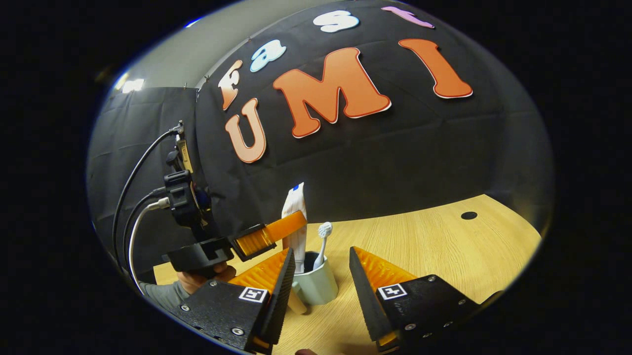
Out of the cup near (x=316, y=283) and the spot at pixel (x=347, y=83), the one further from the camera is the spot at pixel (x=347, y=83).
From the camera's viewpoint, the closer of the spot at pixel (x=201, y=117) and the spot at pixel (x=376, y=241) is the spot at pixel (x=376, y=241).
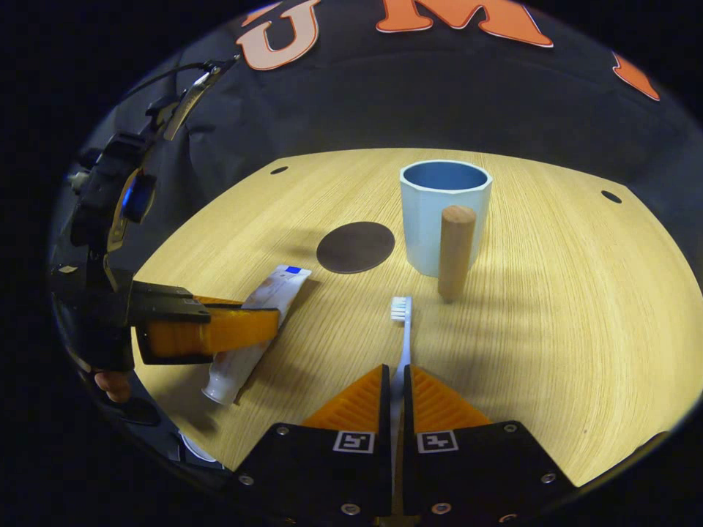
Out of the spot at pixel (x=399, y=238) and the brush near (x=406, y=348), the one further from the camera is the spot at pixel (x=399, y=238).
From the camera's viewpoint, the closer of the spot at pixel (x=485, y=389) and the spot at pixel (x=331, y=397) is the spot at pixel (x=485, y=389).
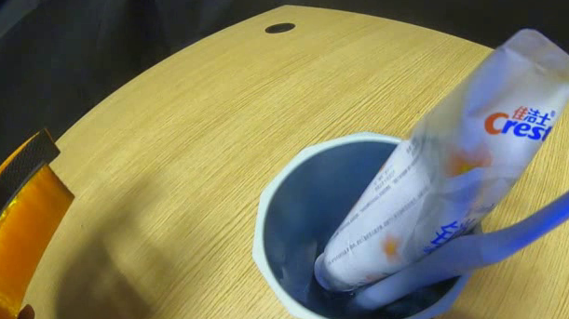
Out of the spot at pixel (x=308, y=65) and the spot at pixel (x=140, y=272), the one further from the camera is the spot at pixel (x=308, y=65).
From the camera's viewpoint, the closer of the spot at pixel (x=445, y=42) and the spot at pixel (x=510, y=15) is the spot at pixel (x=510, y=15).
